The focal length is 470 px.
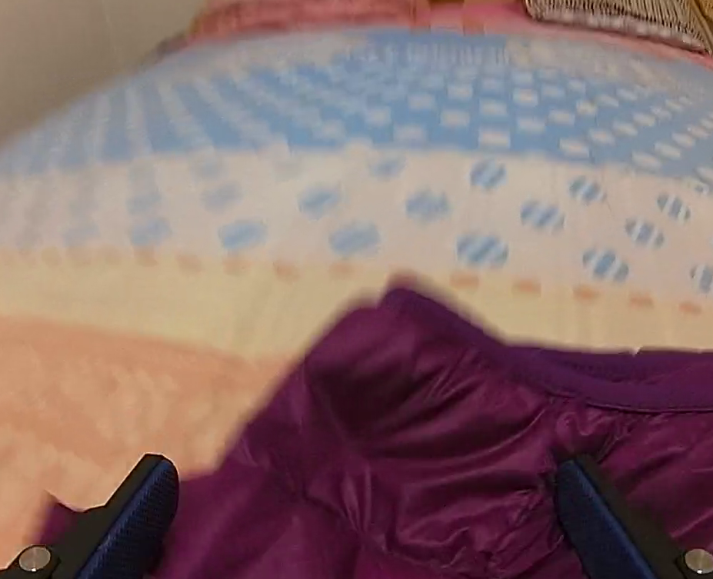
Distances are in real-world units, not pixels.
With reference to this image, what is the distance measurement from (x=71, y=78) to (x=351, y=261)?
78.92 inches

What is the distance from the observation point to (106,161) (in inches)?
17.56

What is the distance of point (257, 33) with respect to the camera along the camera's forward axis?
42.16 inches

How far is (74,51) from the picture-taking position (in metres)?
1.572

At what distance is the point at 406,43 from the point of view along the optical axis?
2.535 ft

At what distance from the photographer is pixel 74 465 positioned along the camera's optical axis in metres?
0.165

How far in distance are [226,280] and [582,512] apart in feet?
0.703

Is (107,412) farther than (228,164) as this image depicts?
No

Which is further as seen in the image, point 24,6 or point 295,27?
point 24,6

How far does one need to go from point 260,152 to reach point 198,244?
141 mm

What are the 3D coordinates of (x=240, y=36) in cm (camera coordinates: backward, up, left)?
(-107.3, 65.4, 29.7)

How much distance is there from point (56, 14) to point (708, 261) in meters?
2.166

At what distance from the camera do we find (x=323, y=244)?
274 mm

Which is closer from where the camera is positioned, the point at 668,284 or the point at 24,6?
the point at 668,284

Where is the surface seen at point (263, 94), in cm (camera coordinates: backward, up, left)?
(-56.7, 25.1, 11.9)

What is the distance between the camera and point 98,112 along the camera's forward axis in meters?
0.673

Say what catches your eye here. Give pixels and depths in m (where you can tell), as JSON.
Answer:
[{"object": "jacket", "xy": [437, 486]}, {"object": "bed", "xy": [282, 194], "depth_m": 0.325}]

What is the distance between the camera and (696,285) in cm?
22.6
